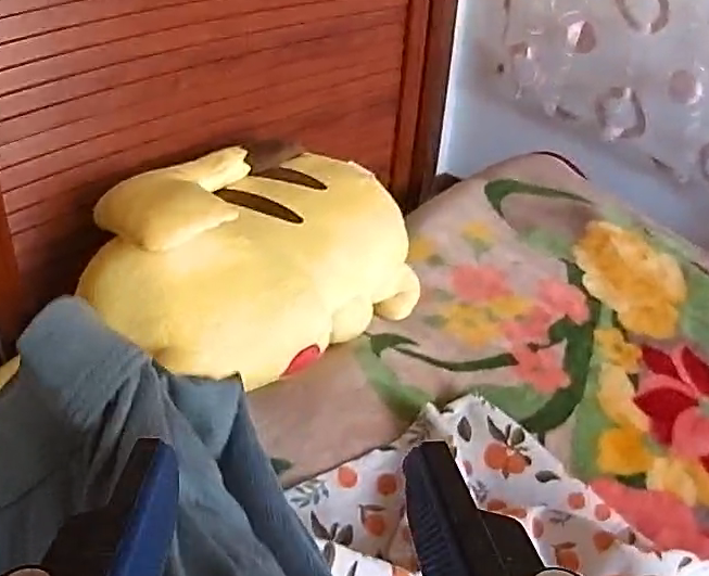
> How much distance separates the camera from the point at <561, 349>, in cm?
About 71.1 cm from the camera.
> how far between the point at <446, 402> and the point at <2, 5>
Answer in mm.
It comes to 524 mm.
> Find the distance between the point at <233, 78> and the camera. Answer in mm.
Estimated at 706 mm.
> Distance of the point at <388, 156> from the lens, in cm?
Around 100.8 cm.
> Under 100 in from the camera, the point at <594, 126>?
Yes
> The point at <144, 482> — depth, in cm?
It's about 9.9 cm away.
